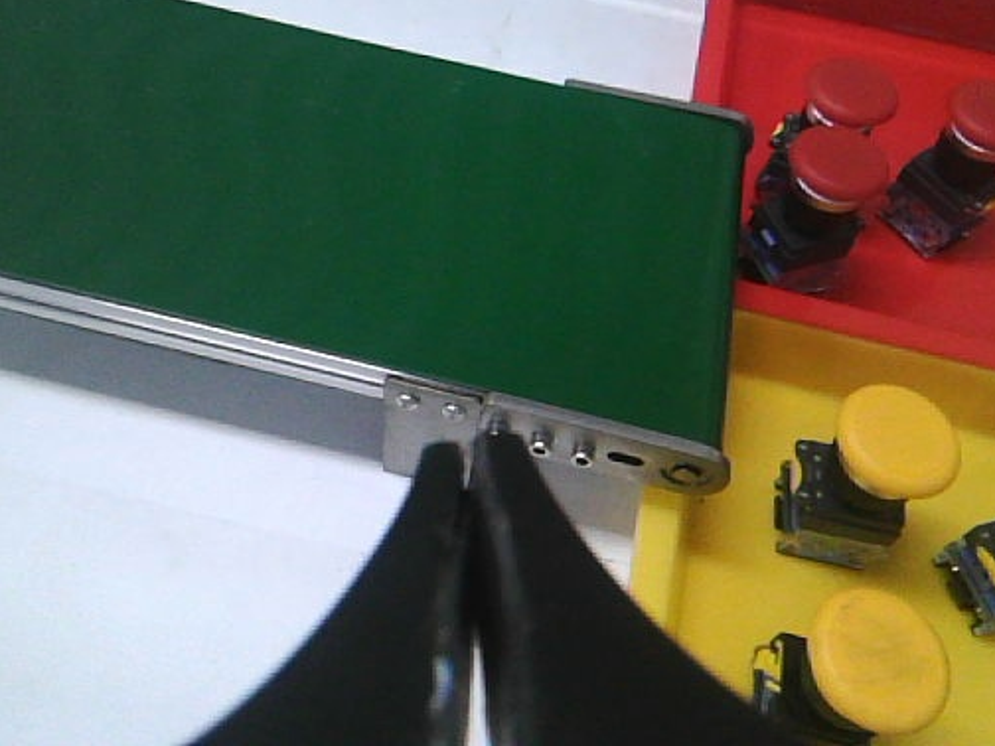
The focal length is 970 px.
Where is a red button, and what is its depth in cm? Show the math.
Location: (853, 93)
Edge pixels: (808, 92), (897, 92)
Size in pixels = 897 − 808 = 89 px
Physical size ≈ 3.6 cm
Depth = focal length × physical size / size in pixels = 970 × 3.6 / 89 = 39.2 cm
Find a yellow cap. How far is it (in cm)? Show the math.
Location: (875, 656)
Edge pixels: (832, 708), (921, 618)
Size in pixels = √((921 − 832)² + (708 − 618)²) = 127 px
Physical size ≈ 3.6 cm
Depth = focal length × physical size / size in pixels = 970 × 3.6 / 127 = 27.5 cm
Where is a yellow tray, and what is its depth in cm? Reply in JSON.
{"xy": [713, 579], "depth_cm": 34.9}
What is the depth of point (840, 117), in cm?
39.3
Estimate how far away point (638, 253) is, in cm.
35.0
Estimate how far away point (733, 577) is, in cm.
35.0
